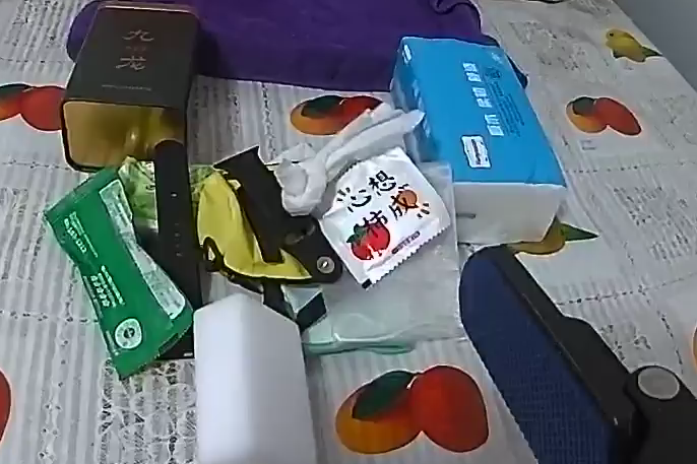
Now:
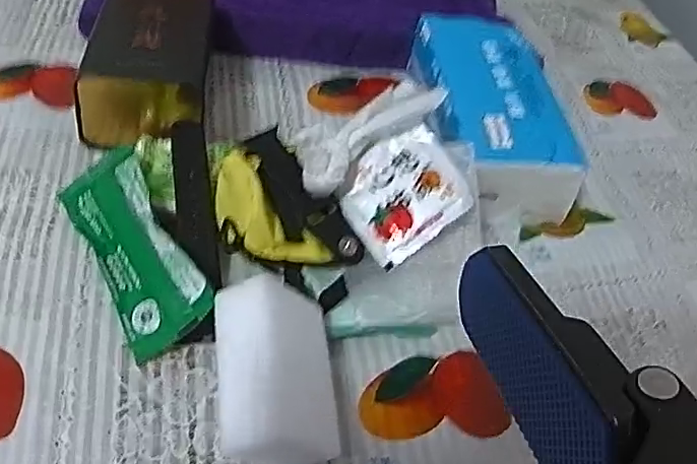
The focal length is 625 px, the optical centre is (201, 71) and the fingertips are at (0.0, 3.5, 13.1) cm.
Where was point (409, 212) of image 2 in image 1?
[387, 231]
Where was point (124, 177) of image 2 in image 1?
[108, 198]
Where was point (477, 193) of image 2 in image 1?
[454, 212]
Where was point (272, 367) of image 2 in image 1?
[251, 382]
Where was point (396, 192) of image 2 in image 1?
[374, 211]
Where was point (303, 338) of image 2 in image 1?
[281, 354]
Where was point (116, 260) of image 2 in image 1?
[100, 278]
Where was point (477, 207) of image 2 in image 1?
[454, 226]
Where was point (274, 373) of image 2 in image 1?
[254, 387]
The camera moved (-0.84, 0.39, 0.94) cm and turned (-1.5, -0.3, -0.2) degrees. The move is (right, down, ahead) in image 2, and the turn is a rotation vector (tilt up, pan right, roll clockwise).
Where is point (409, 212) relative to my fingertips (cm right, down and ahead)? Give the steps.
In image 1: (387, 231)
Lens distortion: too large to triangulate
Depth by eye ≈ 31.1 cm
Right of the camera ≈ 11.0 cm
Down from the camera ≈ 7.4 cm
Offset = (right, down, depth) − fingertips = (11.0, 7.4, 31.1) − (0.0, 3.5, 13.1) = (11.0, 3.9, 18.0) cm
Between the fingers? no
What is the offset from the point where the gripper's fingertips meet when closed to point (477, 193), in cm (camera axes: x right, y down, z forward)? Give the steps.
In image 1: (454, 212)
Lens distortion: too large to triangulate
Depth by eye ≈ 32.1 cm
Right of the camera ≈ 15.4 cm
Down from the camera ≈ 6.8 cm
Offset = (right, down, depth) − fingertips = (15.4, 6.8, 32.1) − (0.0, 3.5, 13.1) = (15.4, 3.3, 19.0) cm
Between the fingers? no
